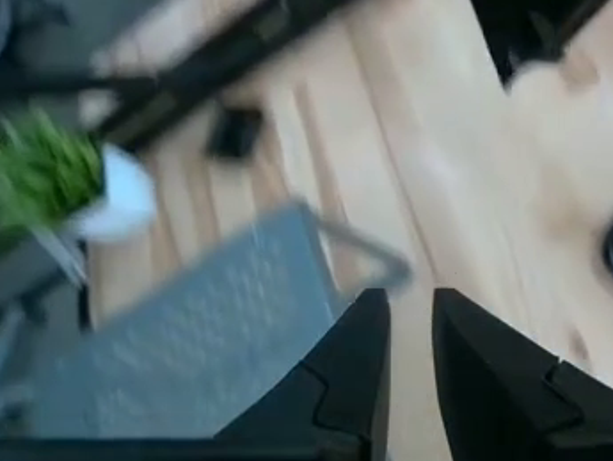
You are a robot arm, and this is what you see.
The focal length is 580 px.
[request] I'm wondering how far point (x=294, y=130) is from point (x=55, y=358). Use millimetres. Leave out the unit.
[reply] 277
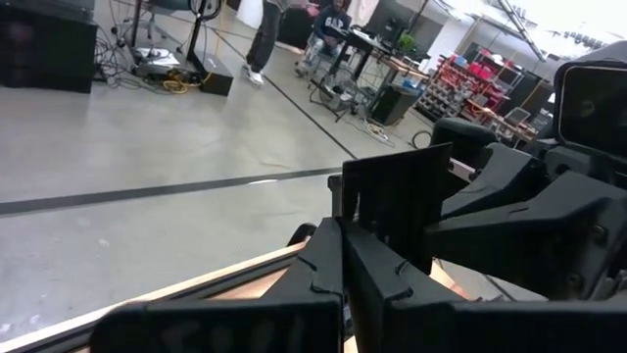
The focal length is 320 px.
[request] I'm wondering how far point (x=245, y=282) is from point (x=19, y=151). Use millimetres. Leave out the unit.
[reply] 1778
